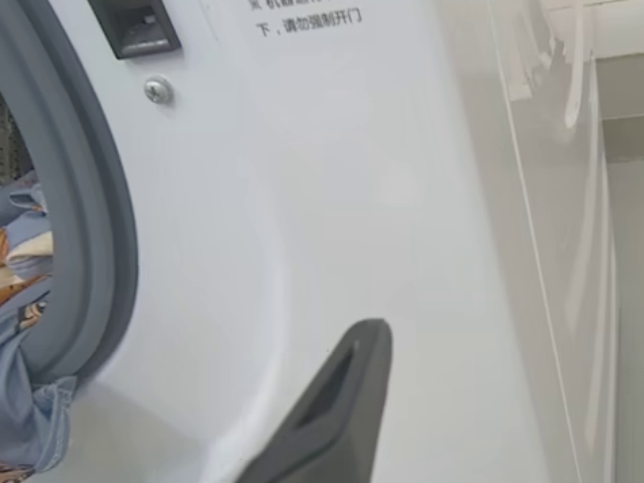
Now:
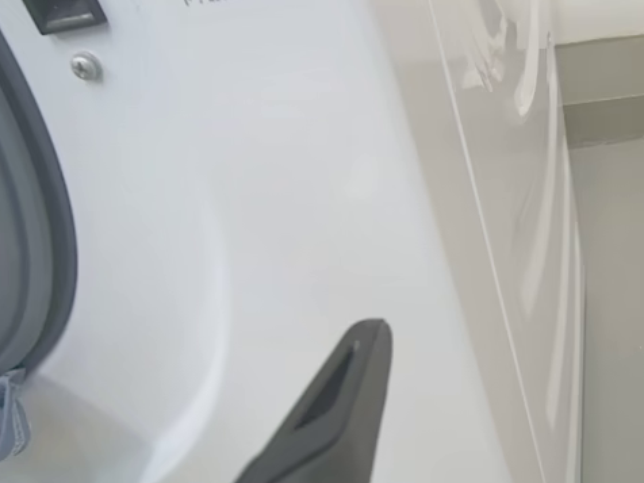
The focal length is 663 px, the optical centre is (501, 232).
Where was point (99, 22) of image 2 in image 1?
[174, 48]
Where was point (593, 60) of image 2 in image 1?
[631, 74]
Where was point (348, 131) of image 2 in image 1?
[414, 158]
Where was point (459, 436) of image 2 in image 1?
[507, 458]
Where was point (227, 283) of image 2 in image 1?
[287, 302]
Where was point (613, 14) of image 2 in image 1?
out of view
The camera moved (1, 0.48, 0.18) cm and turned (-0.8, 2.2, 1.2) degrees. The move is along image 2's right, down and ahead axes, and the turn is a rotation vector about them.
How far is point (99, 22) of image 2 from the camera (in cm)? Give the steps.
Same point in image 1: (174, 48)
Lens distortion: too large to triangulate
Estimated depth ≈ 18.3 cm
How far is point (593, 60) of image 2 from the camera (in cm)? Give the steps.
Same point in image 1: (631, 74)
Lens distortion: small
With the camera's turn undone = (631, 74) rotated by (0.8, -2.2, -1.2) degrees = (602, 63)
Shift in x = 602 - 593 = 9 px, too small to triangulate
Estimated depth ≈ 99.1 cm
